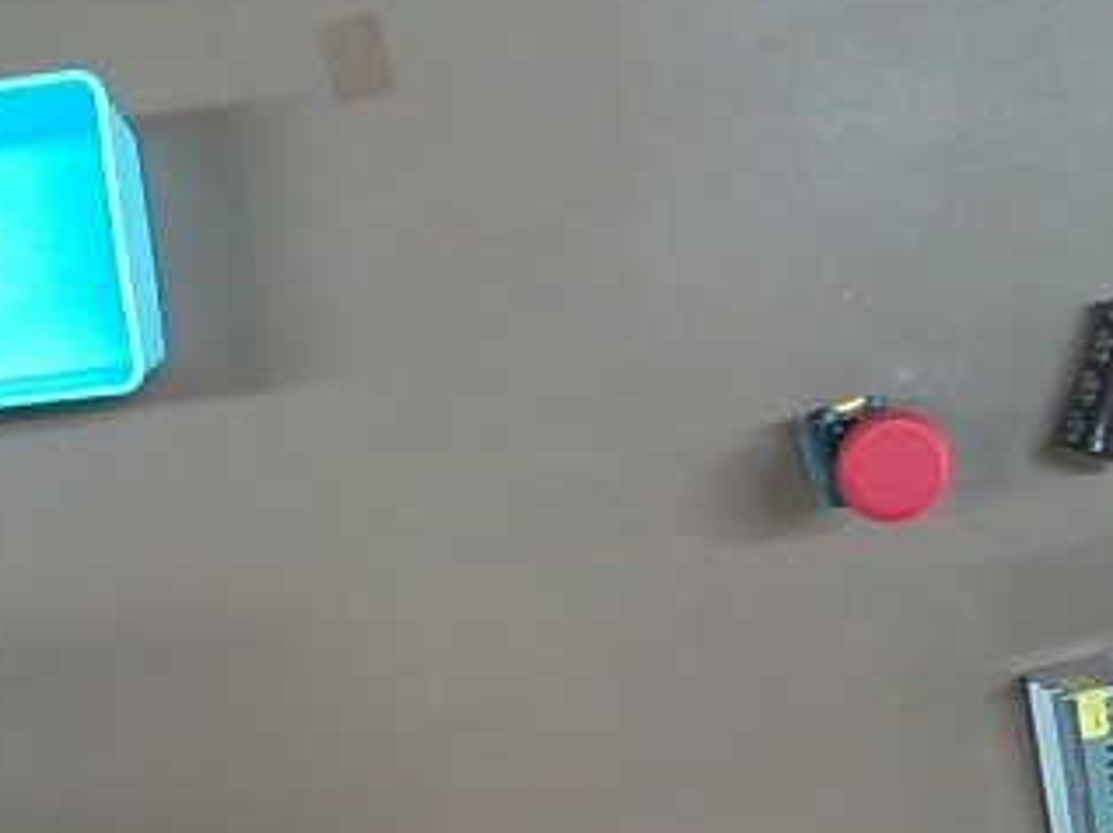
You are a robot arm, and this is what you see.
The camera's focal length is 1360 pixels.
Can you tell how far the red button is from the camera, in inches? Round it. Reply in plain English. The depth is 18 inches.
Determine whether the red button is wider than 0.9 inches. yep
